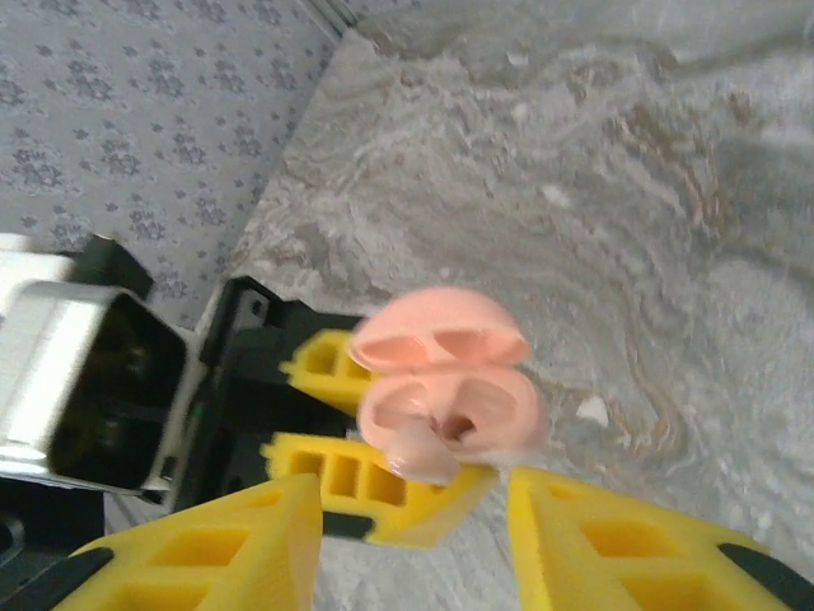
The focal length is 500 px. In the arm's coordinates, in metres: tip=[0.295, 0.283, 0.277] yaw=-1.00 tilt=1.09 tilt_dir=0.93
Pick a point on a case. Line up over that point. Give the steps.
Case: at (490, 405)
Going straight down, the gripper lands at: (671, 561)
Offset right in the picture ≈ 0.005 m, after correcting for the viewing angle (in raw pixels, the point is left of the landing spot)
Offset up in the picture ≈ 0.024 m
Picture right, in the arm's axes = (cos(yaw), sin(yaw)) = (cos(-1.00), sin(-1.00)) = (0.540, -0.841)
Picture up, in the arm's axes = (-sin(yaw), cos(yaw)) = (0.841, 0.540)
Move = offset right × picture right + offset up × picture up = 0.005 × (0.540, -0.841) + 0.024 × (0.841, 0.540) = (0.023, 0.009) m
New position = tip + move = (0.295, 0.283) + (0.023, 0.009) = (0.318, 0.292) m
Length of the move = √(0.023² + 0.009²) = 0.025 m
Lined up before moving (within 0.02 m)? 0.025 ≥ 0.02, so no
